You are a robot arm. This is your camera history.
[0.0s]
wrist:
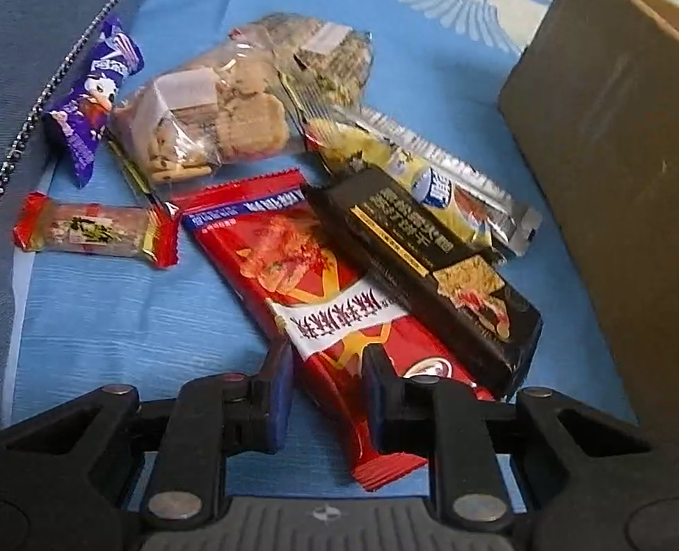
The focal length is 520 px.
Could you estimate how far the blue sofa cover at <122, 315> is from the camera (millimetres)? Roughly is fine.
175 mm
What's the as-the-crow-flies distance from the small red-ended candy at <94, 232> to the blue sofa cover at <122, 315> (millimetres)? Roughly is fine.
34 mm
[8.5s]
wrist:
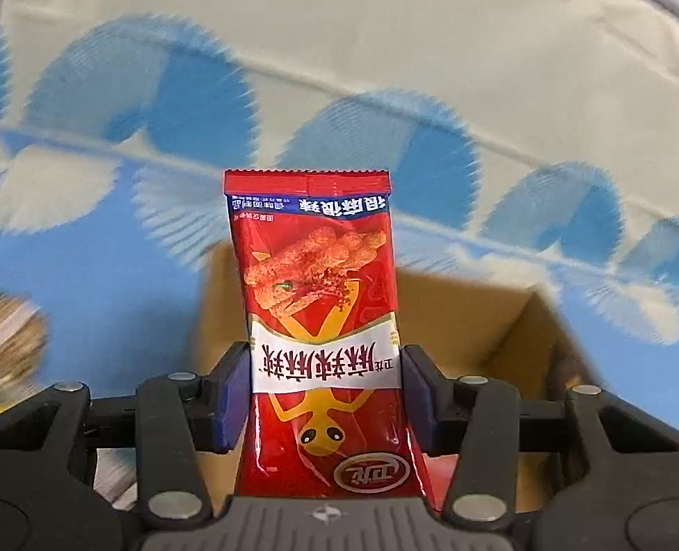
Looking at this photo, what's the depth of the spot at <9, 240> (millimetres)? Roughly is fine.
433 mm
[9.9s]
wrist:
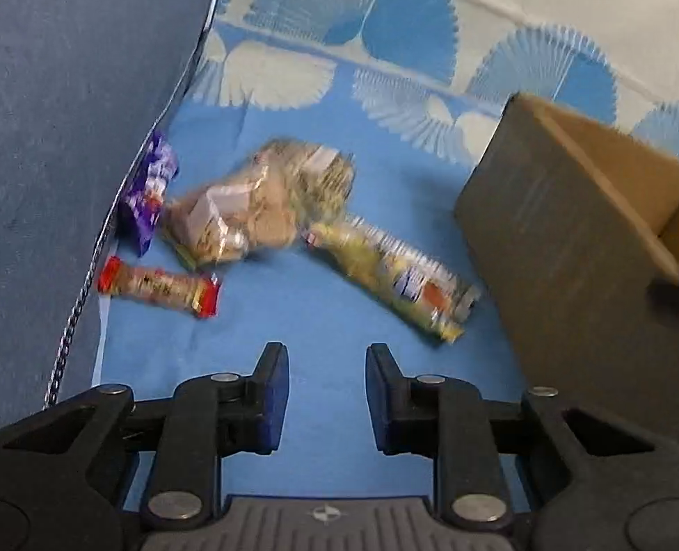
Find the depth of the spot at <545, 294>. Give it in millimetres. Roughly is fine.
322 mm
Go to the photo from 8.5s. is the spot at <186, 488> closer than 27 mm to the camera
no
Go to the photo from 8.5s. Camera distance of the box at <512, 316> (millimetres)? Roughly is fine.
437 mm
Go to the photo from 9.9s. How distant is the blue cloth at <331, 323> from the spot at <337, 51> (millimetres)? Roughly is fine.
421 mm
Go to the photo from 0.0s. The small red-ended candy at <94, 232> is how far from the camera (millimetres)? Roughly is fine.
180 mm
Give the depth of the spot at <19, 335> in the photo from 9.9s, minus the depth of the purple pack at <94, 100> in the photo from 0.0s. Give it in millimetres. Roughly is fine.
-71 mm
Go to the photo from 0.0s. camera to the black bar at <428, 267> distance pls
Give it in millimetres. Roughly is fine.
196 mm
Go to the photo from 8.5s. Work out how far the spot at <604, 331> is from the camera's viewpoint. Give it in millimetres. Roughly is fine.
649 mm
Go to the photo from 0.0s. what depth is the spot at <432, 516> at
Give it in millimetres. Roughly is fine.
62 mm
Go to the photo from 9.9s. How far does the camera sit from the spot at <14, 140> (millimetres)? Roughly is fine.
130 mm
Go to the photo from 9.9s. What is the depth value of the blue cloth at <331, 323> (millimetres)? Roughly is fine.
312 mm
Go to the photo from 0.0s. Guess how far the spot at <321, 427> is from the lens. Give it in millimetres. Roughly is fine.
171 mm
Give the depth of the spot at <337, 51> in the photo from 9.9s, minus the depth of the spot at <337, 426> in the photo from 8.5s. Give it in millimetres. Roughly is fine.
456 mm
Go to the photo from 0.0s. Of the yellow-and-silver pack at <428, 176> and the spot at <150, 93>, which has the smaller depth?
the spot at <150, 93>
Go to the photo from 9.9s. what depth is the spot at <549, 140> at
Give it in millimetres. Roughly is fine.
340 mm
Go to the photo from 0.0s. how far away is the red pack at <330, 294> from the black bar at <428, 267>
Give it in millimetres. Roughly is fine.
39 mm
